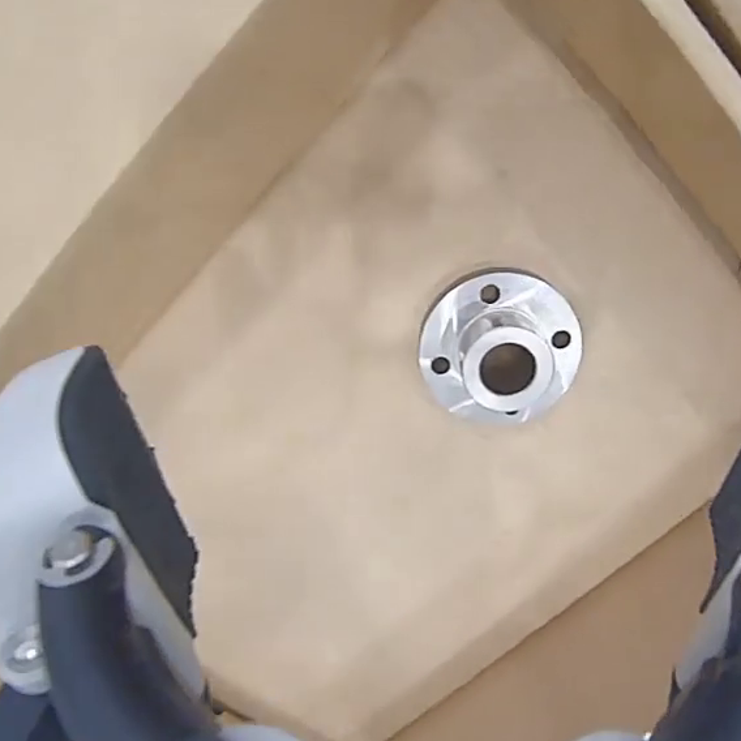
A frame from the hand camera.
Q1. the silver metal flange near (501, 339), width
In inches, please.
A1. About 2.2 inches.

